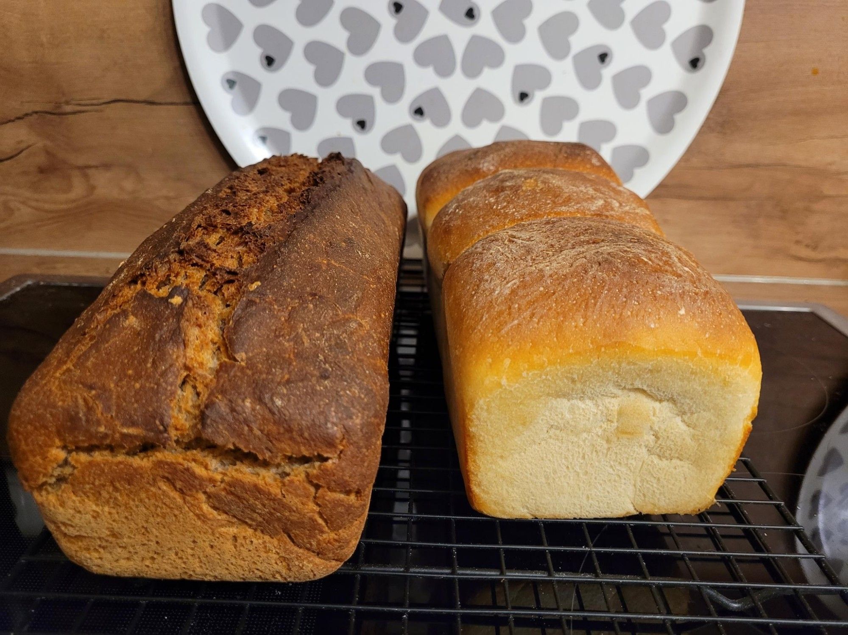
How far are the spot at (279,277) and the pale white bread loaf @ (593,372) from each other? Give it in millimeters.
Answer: Close to 127 mm.
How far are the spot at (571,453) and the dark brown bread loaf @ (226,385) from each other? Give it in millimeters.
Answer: Close to 141 mm.
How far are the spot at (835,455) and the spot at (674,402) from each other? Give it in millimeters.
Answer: Close to 133 mm.
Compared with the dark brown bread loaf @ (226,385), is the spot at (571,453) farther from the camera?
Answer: Yep
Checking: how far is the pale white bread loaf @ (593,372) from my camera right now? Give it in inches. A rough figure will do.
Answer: That's 11 in.
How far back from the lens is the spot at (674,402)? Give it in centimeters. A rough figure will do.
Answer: 29 cm, roughly.
